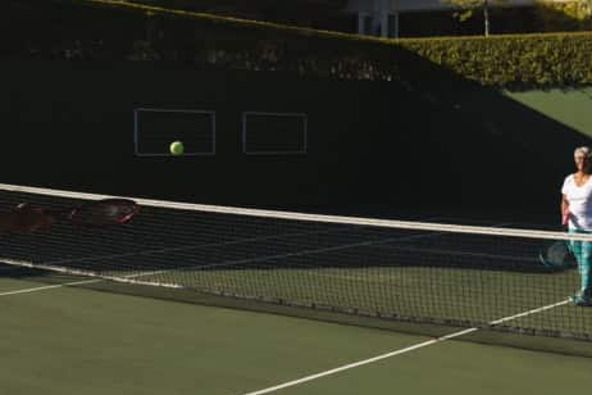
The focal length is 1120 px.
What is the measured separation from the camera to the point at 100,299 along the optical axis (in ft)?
38.0

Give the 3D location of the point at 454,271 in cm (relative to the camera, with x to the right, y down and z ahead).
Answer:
(206, 97, 1520)

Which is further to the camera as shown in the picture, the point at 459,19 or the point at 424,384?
the point at 459,19

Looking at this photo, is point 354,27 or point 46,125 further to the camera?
point 354,27

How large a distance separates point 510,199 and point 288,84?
6188 millimetres

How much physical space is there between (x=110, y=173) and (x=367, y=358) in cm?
1148

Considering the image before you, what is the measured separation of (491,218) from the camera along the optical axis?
2452 centimetres

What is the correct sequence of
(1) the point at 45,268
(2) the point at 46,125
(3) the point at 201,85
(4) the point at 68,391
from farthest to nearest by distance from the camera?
(3) the point at 201,85
(2) the point at 46,125
(1) the point at 45,268
(4) the point at 68,391

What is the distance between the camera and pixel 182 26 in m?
21.7

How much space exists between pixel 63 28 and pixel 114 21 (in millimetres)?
1313

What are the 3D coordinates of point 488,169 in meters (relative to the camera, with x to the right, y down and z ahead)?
(4.48, -0.65, 27.11)

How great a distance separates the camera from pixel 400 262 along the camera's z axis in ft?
51.9

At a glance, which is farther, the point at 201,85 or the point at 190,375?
the point at 201,85

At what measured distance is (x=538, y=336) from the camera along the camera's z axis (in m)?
10.3

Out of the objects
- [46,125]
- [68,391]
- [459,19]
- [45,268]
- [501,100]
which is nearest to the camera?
[68,391]

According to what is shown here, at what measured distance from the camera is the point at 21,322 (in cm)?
1013

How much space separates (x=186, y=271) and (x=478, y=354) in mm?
5475

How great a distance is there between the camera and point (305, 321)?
10.8 meters

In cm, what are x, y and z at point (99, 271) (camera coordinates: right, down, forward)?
(-243, 91, 1374)

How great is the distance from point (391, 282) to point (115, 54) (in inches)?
335

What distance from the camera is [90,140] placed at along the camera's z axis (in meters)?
19.4

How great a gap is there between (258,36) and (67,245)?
356 inches

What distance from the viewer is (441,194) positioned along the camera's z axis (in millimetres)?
27702
